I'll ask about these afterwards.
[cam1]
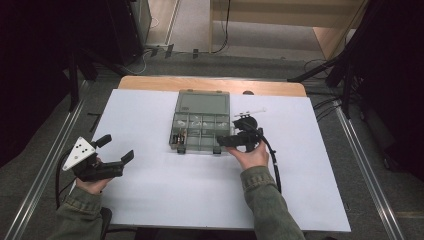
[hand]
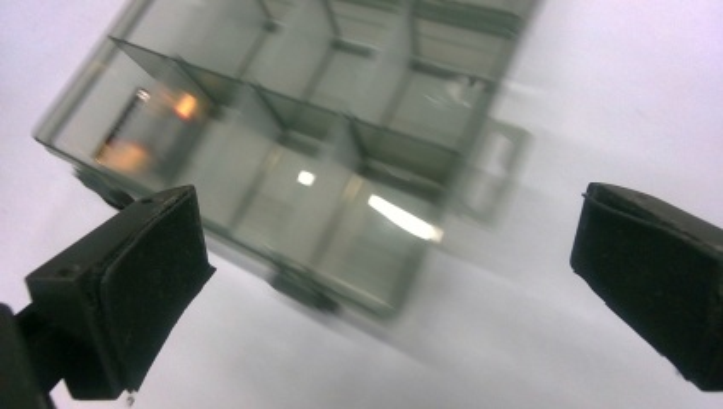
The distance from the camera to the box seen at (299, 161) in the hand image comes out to 19.4cm.
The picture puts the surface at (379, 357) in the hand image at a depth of 15.8cm.
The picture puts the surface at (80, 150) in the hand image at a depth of 19.4cm.
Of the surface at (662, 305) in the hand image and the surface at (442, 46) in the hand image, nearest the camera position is the surface at (662, 305) in the hand image.
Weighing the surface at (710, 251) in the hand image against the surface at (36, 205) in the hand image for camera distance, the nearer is the surface at (710, 251) in the hand image.
